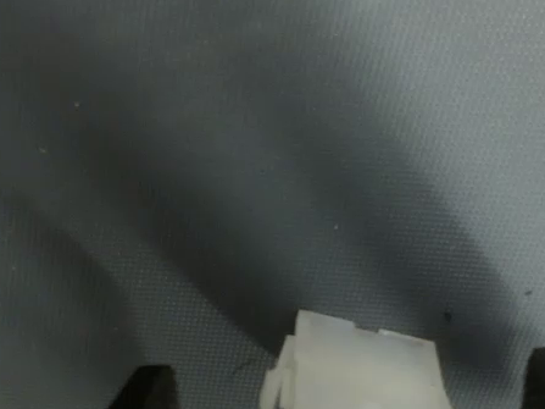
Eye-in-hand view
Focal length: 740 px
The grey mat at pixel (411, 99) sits 0.110 metres from the camera.
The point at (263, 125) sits 0.113 metres from the camera.
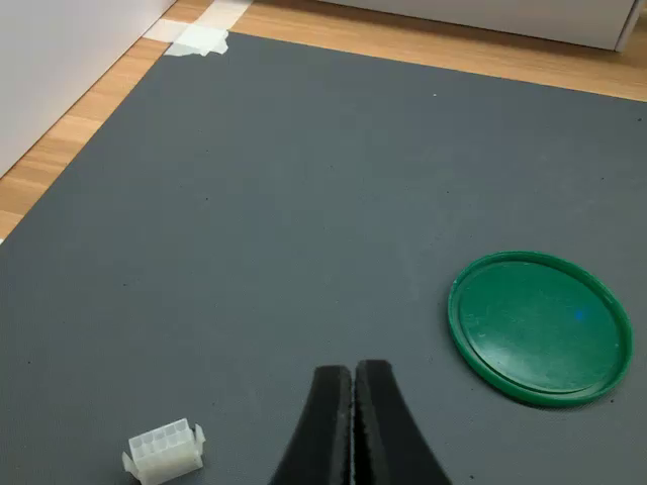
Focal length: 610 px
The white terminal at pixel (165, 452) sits 0.239 metres from the camera.
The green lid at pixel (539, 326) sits 0.298 metres from the camera.
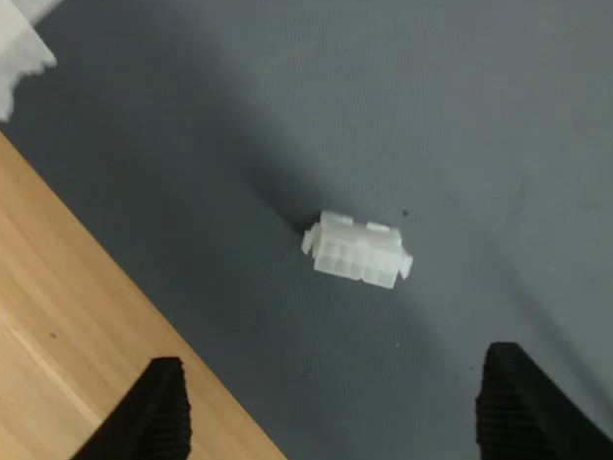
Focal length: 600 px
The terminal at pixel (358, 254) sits 0.163 metres from the camera.
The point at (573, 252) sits 0.178 metres from the camera.
